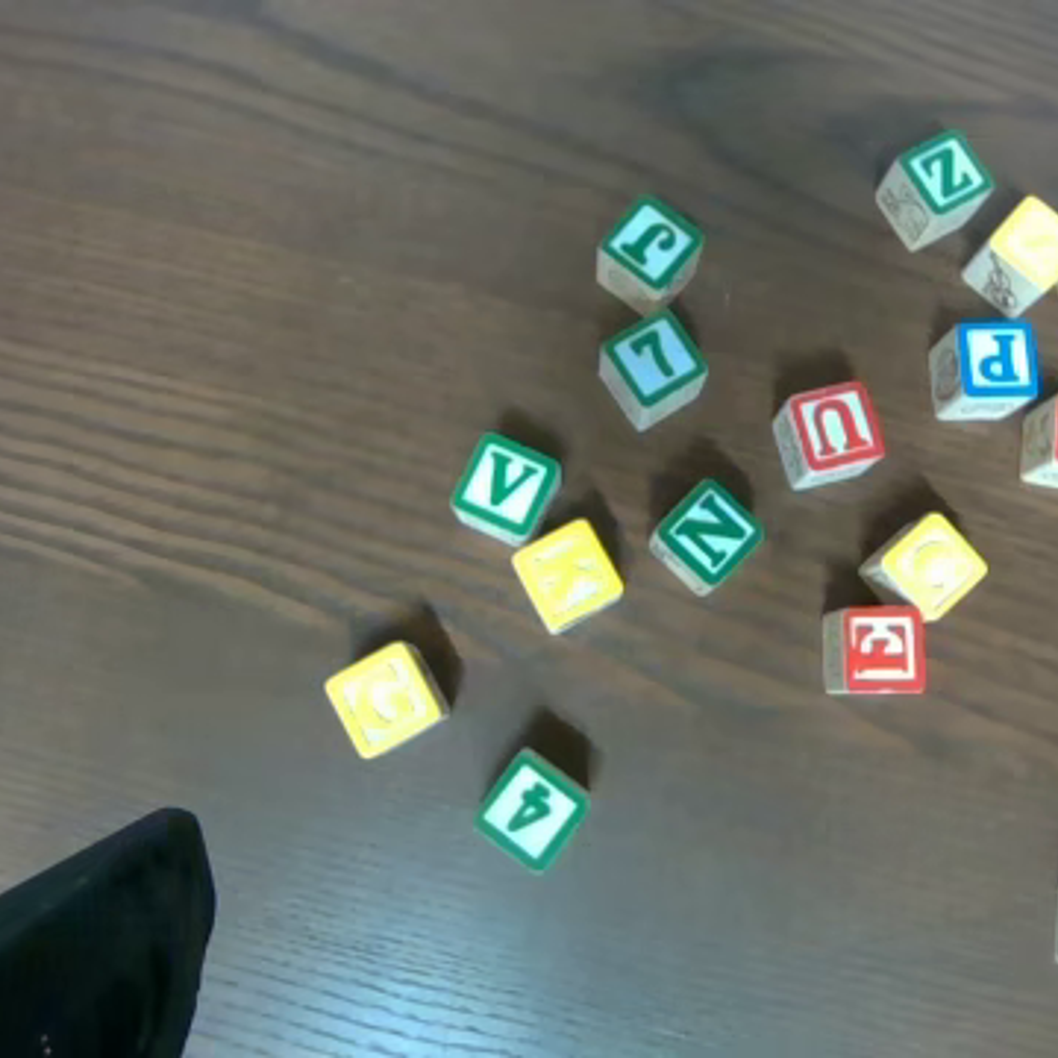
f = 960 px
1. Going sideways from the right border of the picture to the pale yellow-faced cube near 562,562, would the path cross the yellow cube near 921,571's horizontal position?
yes
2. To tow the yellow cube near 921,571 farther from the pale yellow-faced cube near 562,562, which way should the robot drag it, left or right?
right
